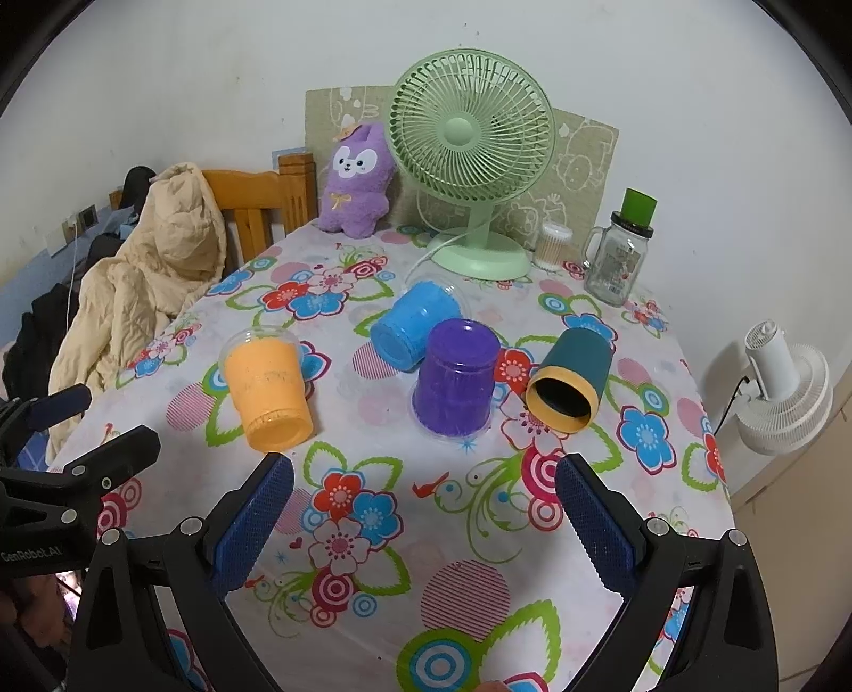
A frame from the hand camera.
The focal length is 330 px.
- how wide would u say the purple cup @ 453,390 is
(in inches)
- I'd say 2.2 in.
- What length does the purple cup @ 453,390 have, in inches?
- 3.6 in, roughly.
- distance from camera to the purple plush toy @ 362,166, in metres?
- Roughly 0.483 m.
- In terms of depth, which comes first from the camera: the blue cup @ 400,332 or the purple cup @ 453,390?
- I'd say the purple cup.
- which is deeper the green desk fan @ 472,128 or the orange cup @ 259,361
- The green desk fan sits farther back.
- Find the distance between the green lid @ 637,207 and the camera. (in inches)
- Depth: 14.3 in.
